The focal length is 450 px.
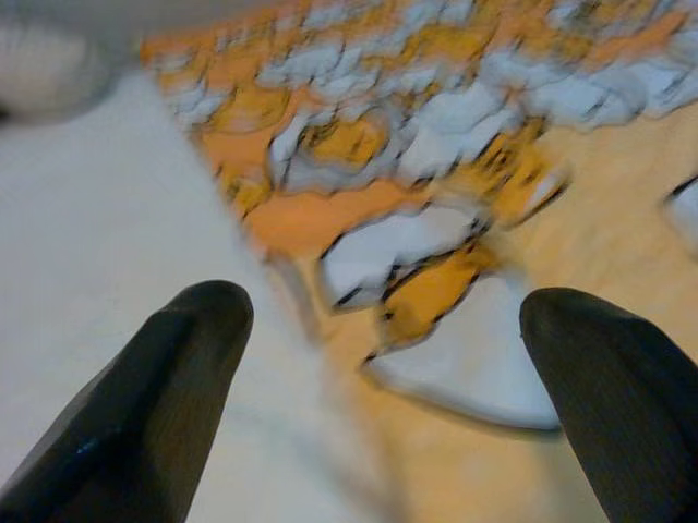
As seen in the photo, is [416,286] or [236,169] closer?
[416,286]

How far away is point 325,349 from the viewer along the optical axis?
0.32m

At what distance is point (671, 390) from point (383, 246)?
0.32 metres

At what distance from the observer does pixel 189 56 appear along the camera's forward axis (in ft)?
2.95

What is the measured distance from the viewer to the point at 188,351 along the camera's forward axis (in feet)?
0.23

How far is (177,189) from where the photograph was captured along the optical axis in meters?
0.54

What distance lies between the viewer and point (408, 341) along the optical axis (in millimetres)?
307

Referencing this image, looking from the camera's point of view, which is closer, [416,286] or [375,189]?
[416,286]

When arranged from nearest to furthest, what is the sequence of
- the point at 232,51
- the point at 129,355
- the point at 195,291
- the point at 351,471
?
the point at 129,355 < the point at 195,291 < the point at 351,471 < the point at 232,51

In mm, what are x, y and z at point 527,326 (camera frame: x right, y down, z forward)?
(40, 15, 104)

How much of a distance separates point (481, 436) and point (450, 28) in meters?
0.71

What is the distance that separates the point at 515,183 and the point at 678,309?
0.18m

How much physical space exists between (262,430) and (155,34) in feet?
3.17

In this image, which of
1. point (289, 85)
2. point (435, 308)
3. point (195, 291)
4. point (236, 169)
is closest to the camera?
point (195, 291)

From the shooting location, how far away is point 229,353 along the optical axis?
0.09 meters

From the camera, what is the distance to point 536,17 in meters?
0.72

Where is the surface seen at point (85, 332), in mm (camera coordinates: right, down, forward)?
(-238, 62, 389)

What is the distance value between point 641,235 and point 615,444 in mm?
310

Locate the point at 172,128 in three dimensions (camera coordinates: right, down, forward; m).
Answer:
(-0.284, -0.210, 0.686)

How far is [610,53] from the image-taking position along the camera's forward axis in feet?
1.94

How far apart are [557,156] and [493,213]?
0.379ft

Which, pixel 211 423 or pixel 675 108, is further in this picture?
pixel 675 108

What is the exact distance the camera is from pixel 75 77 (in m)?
0.83
